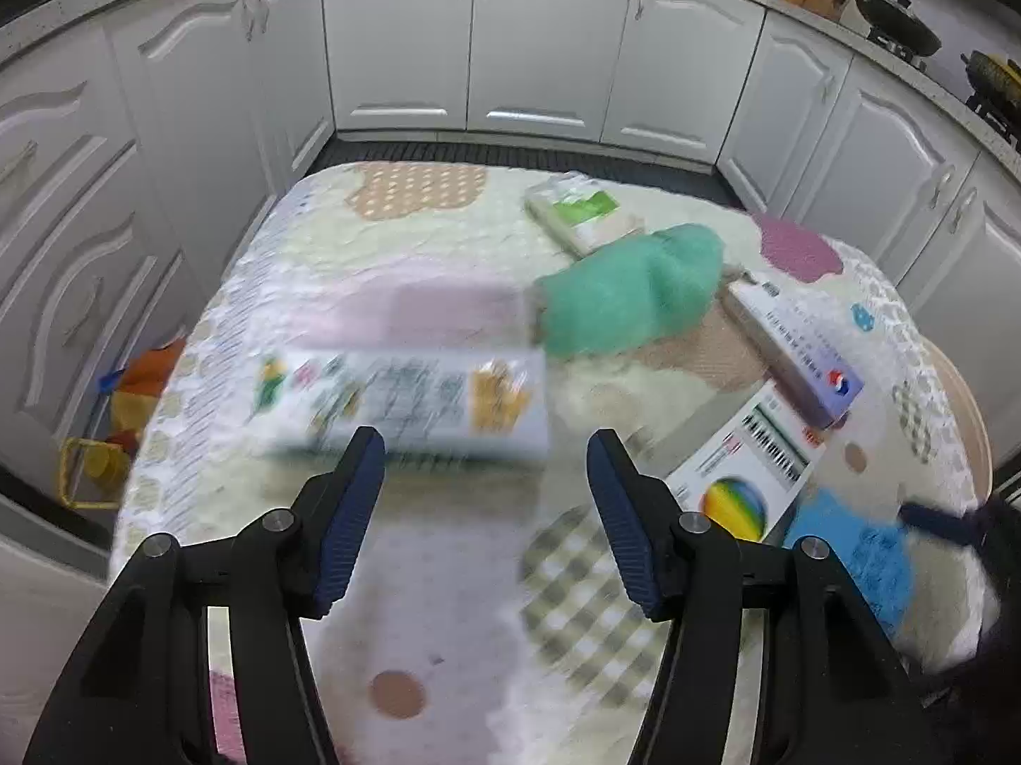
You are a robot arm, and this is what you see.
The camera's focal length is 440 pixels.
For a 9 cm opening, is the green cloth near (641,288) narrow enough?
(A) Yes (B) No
A
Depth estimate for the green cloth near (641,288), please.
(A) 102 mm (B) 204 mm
B
